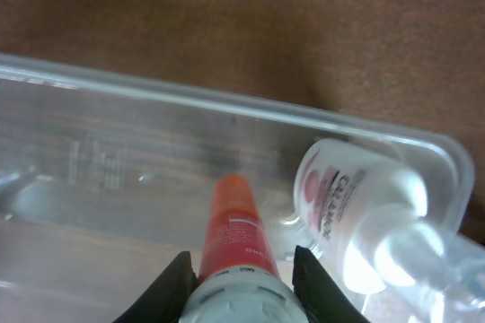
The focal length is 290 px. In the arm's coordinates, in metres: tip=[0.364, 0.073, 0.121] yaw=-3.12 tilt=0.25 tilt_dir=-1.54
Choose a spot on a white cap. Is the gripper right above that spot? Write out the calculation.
White cap: pixel (240, 297)
Going straight down, the gripper lands at: (232, 178)
Offset right in the picture ≈ 0.003 m
Offset up in the picture ≈ 0.007 m, after correcting for the viewing angle (in raw pixels, the point is below the landing spot)
Picture right, in the arm's axes = (cos(yaw), sin(yaw)) = (cos(-3.12), sin(-3.12)) = (-1.000, -0.022)
Picture up, in the arm's axes = (-sin(yaw), cos(yaw)) = (0.022, -1.000)
Move = offset right × picture right + offset up × picture up = 0.003 × (-1.000, -0.022) + 0.007 × (0.022, -1.000) = (-0.003, -0.007) m
Goal = tip + move = (0.364, 0.073) + (-0.003, -0.007) = (0.361, 0.066) m
Length of the move = √((-0.003)² + (-0.007)²) = 0.008 m
Lined up (within 0.02 m)? 0.008 < 0.02, so yes
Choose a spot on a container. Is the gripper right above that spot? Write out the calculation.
Container: pixel (117, 144)
Going straight down, the gripper lands at: (232, 178)
Offset right in the picture ≈ -0.087 m
Offset up in the picture ≈ 0.023 m
Picture right, in the arm's axes = (cos(yaw), sin(yaw)) = (cos(-3.12), sin(-3.12)) = (-1.000, -0.022)
Picture up, in the arm's axes = (-sin(yaw), cos(yaw)) = (0.022, -1.000)
Move = offset right × picture right + offset up × picture up = -0.087 × (-1.000, -0.022) + 0.023 × (0.022, -1.000) = (0.088, -0.021) m
Goal = tip + move = (0.364, 0.073) + (0.088, -0.021) = (0.452, 0.052) m
Length of the move = √(0.088² + (-0.021)²) = 0.090 m
Lined up (within 0.02 m)? 0.090 ≥ 0.02, so no
